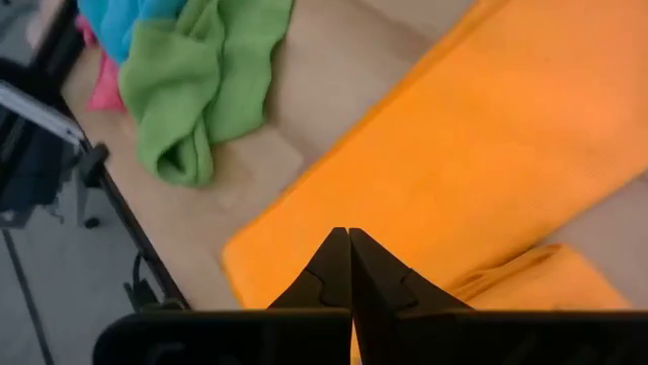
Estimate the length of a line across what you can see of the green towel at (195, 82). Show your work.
Actual span ~ 14.9 cm
Endpoints: (123, 64), (263, 99)
Apparent span = sqrt((263 - 123)**2 + (99 - 64)**2) = 144 px
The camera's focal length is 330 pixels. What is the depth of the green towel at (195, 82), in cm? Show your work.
Distance = focal length * actual span / apparent span = 330 * 14.9 / 144 = 34.1 cm
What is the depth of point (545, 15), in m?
0.23
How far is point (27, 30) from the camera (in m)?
0.55
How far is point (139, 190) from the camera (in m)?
0.39
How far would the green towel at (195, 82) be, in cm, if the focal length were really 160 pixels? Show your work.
Distance = focal length * actual span / apparent span = 160 * 14.9 / 144 = 16.6 cm
